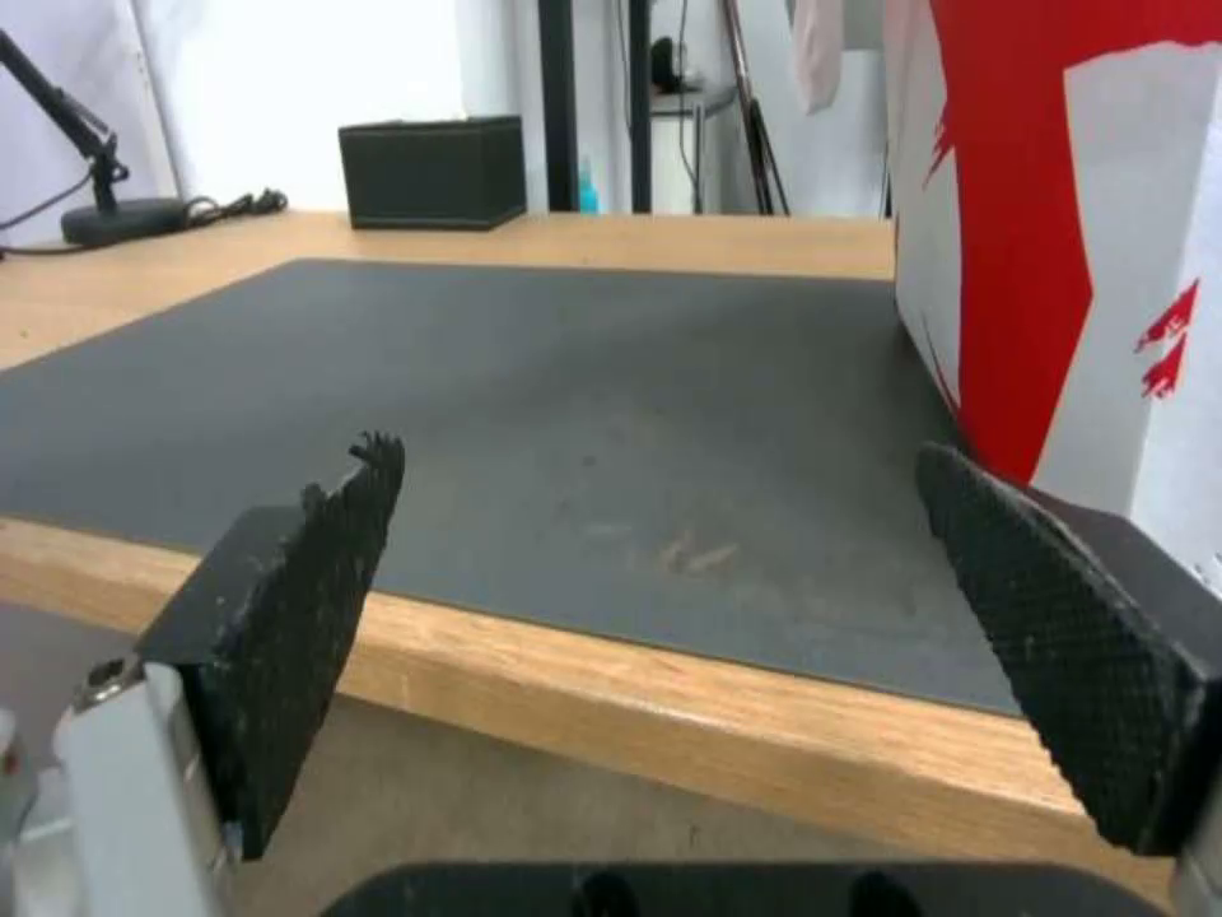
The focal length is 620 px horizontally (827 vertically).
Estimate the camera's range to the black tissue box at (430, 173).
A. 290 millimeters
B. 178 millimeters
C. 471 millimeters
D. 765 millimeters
D

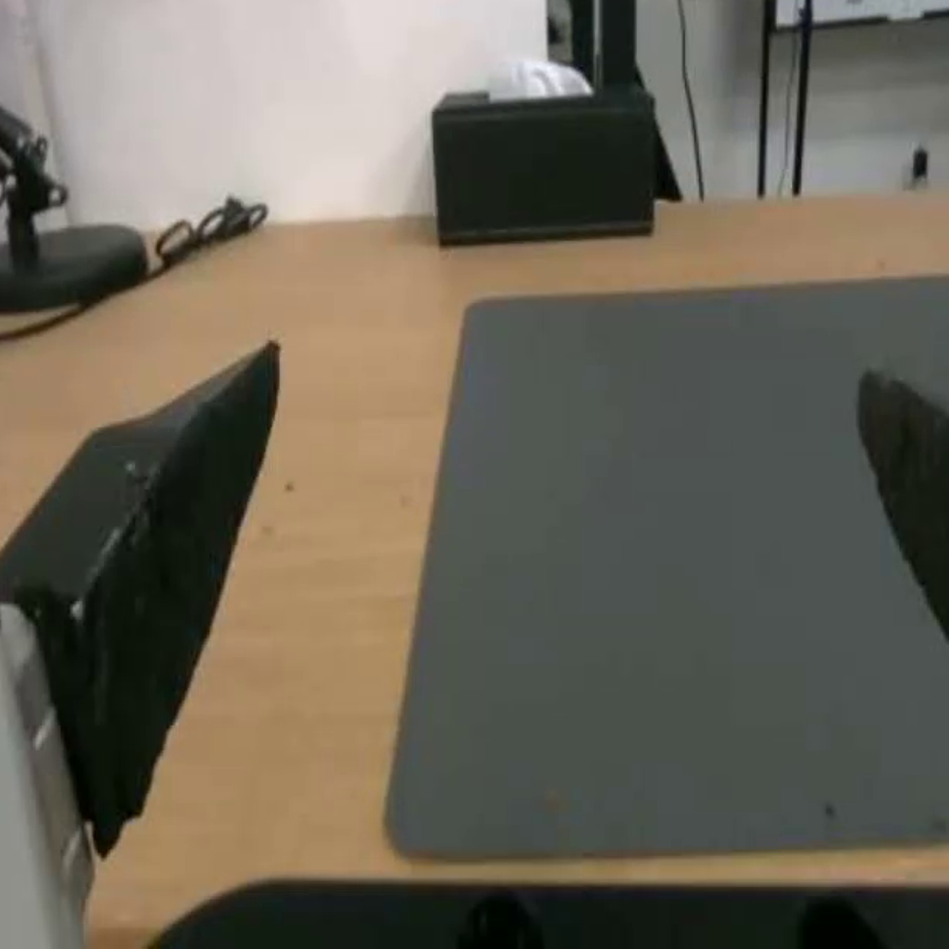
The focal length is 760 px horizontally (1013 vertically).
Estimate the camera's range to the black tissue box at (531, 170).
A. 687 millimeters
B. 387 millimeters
A

